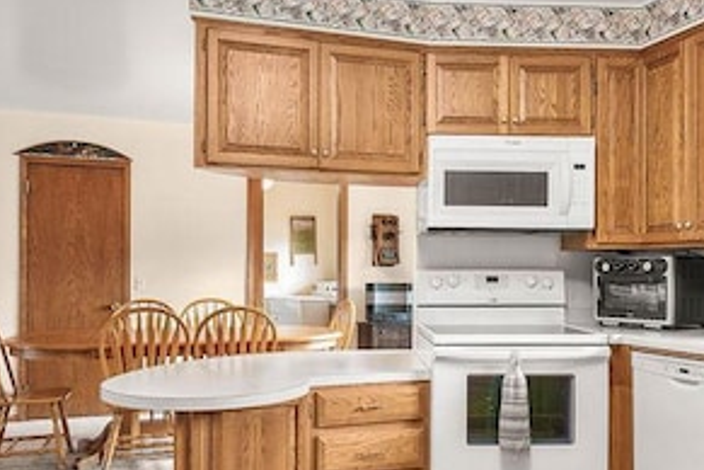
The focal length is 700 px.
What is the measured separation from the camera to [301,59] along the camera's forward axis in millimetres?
3116

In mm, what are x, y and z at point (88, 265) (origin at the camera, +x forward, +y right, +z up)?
(5798, -2143, -262)

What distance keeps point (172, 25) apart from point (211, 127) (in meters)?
1.21

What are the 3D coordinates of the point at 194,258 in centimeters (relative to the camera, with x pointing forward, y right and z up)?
(610, -135, -21)

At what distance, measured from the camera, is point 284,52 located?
3.09 metres

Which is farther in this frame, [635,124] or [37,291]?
[37,291]

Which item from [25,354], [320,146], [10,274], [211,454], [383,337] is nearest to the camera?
[211,454]

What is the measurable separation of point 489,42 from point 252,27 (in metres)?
1.10

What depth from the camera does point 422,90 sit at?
3.26 meters

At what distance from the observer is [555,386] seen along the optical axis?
2.91 meters

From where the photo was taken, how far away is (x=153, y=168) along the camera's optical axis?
6.02 meters

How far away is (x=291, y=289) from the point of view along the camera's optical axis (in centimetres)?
801

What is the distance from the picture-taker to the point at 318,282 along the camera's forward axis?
8040 millimetres

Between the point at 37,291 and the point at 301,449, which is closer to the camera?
the point at 301,449

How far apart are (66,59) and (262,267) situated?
2.52 meters

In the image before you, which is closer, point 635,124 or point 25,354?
point 635,124

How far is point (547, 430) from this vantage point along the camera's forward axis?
9.48ft

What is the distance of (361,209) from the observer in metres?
7.25

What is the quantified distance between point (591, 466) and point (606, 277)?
0.92 meters

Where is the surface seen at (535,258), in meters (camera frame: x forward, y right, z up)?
(3.51, 0.93, -0.12)

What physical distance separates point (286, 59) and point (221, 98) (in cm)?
34

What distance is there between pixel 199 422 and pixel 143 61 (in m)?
2.71

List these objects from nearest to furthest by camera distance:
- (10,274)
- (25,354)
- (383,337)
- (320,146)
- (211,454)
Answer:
(211,454) < (320,146) < (25,354) < (10,274) < (383,337)
